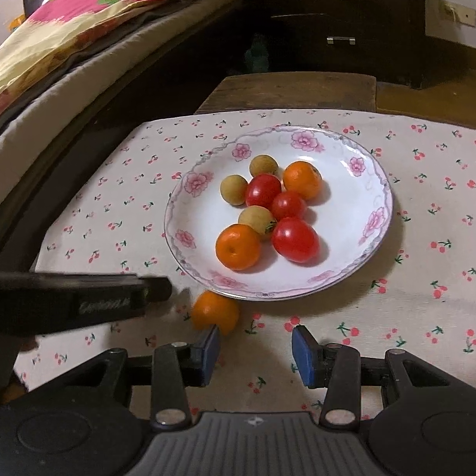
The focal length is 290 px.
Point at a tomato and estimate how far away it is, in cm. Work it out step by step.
Position in the image: (294, 237)
Edges: (275, 227), (317, 254)
Span in pixels = √((317 - 275)² + (254 - 227)²) = 50 px
Real span ≈ 3.6 cm
Depth = focal length × real span / span in pixels = 290 × 3.6 / 50 = 20.9 cm
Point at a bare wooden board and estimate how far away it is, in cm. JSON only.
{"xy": [289, 90], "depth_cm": 39.7}
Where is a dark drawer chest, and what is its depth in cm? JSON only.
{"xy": [365, 34], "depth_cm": 66.2}
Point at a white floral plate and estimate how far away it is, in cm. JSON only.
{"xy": [349, 216], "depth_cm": 23.0}
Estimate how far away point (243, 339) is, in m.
0.209
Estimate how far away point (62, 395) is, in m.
0.055
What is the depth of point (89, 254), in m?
0.287
